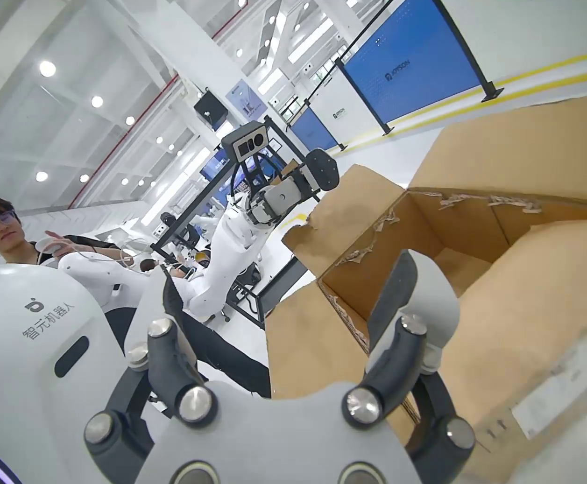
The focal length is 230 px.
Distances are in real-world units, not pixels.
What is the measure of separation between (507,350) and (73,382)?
45.3 cm

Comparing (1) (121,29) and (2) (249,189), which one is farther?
(1) (121,29)

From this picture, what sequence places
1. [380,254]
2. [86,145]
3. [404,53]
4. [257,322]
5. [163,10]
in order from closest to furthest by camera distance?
[380,254] < [257,322] < [404,53] < [163,10] < [86,145]

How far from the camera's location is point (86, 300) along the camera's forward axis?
331 millimetres

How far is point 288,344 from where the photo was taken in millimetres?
318

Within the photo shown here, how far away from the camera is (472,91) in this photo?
1.885 meters

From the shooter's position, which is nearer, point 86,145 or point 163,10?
point 163,10

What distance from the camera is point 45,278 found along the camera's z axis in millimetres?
301

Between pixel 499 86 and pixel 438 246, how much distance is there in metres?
2.314

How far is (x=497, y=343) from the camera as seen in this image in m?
0.171

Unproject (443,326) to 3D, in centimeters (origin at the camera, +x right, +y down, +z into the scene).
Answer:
(5.2, 3.0, 7.9)

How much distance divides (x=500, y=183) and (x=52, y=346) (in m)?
0.557

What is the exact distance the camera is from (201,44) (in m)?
3.272

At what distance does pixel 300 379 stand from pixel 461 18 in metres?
2.489

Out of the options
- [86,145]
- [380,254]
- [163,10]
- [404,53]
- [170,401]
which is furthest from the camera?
[86,145]

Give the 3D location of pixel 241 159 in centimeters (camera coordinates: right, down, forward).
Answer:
(-8.0, -12.3, 34.6)

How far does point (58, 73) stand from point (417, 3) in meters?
4.789

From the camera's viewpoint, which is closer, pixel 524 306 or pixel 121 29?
pixel 524 306

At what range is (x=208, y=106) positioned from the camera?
350.5cm

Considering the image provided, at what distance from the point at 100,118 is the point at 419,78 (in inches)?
212.26

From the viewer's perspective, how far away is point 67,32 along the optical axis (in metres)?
2.770

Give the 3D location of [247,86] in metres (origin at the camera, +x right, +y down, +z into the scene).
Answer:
(-0.722, -2.413, 3.457)

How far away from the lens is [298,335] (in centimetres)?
32.2
